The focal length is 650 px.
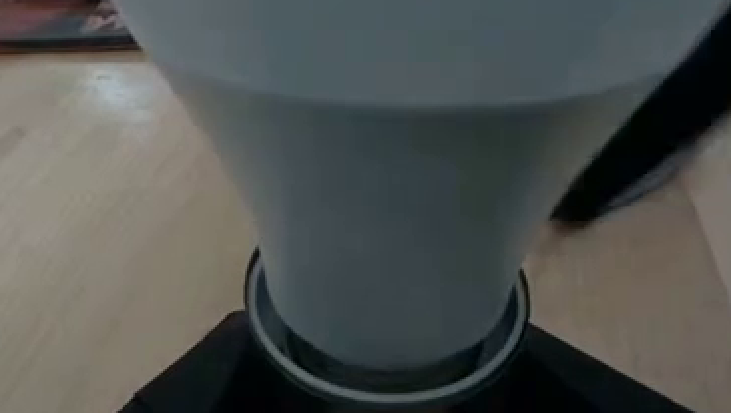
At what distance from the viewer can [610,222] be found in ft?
0.727

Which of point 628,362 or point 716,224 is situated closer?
point 628,362

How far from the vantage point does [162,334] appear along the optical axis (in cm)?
17.9

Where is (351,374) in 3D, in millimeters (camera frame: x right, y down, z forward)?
(-2, 20, 76)

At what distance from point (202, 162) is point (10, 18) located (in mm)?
183

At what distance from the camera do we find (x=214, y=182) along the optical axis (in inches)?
9.31

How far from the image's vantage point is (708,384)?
0.170 meters

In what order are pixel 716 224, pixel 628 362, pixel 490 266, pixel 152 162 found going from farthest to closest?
1. pixel 152 162
2. pixel 716 224
3. pixel 628 362
4. pixel 490 266

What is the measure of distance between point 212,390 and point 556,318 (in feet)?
0.438

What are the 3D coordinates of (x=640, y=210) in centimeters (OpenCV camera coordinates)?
(9.3, 0.2, 22.6)

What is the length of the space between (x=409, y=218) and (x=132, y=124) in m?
0.240

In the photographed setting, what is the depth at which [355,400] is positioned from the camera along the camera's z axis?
0.074m

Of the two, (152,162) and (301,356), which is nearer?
(301,356)

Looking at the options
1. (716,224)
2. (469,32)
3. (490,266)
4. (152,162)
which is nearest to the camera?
(469,32)

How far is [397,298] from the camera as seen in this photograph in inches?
2.52

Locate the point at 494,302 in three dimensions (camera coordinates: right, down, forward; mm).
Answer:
(14, 11, 73)

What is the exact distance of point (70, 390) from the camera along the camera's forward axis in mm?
164

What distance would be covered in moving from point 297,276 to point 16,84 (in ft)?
0.942

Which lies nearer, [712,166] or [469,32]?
[469,32]

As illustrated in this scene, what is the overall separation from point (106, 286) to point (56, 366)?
0.101ft

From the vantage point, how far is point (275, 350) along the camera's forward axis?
79mm

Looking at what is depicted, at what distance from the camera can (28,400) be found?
0.162 m

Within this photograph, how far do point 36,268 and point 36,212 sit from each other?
1.20 inches
